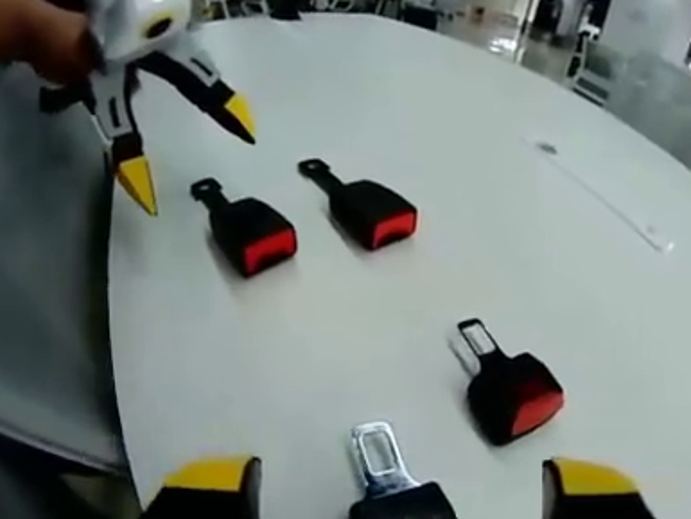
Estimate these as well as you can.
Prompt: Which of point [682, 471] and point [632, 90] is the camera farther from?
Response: point [632, 90]

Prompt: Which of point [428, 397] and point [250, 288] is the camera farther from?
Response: point [250, 288]

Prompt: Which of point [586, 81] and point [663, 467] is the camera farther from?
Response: point [586, 81]

